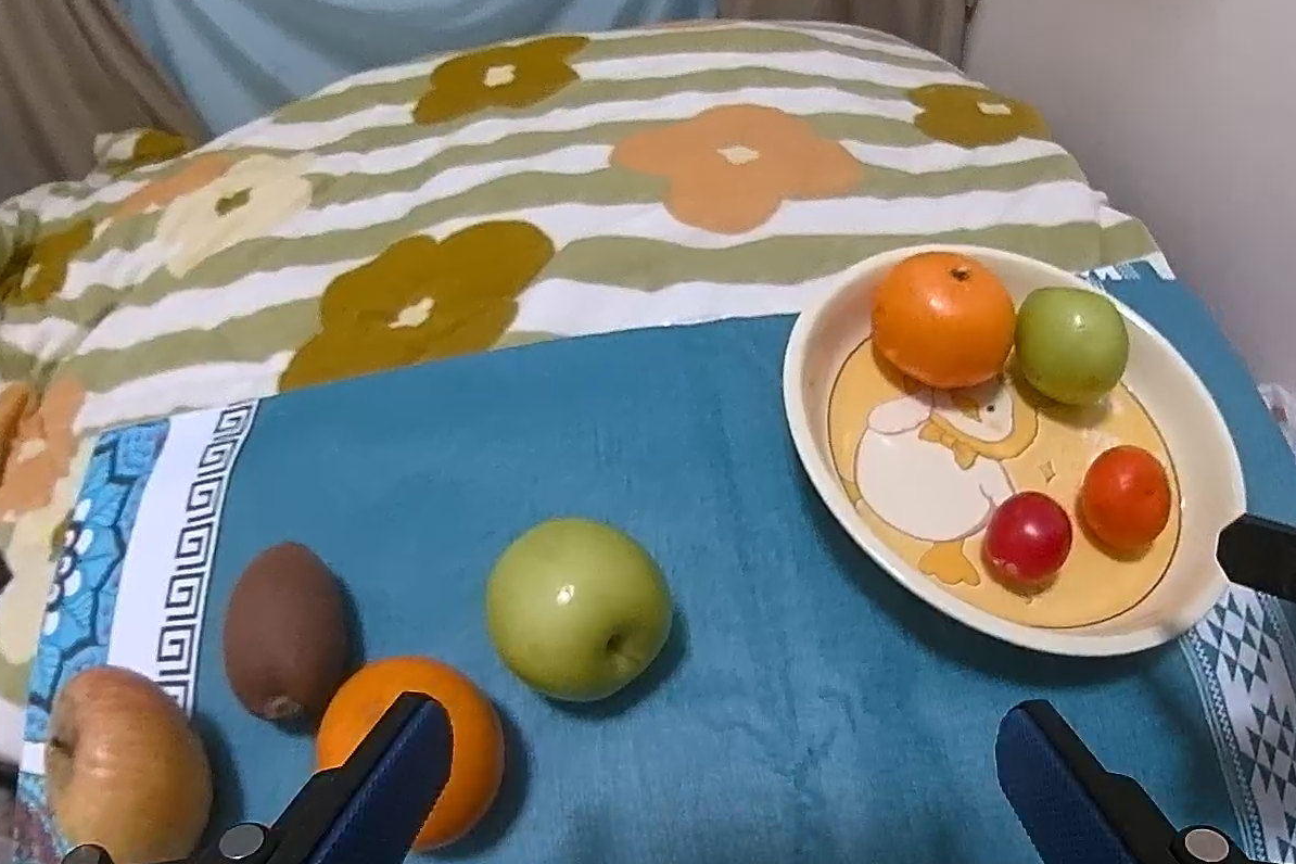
Which of these is longer in real life, the red fruit @ (1030, 536) or the green apple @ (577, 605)?
The green apple.
In this photo, with respect to the green apple, does the bowl @ (934, 472) appear left or right?
Right.
Up or down in the image: which way must the bowl @ (934, 472) move to reach the green apple?
Down.
Across the image, toward the red fruit @ (1030, 536), which way does the green apple need to go? Left or right?
Right.
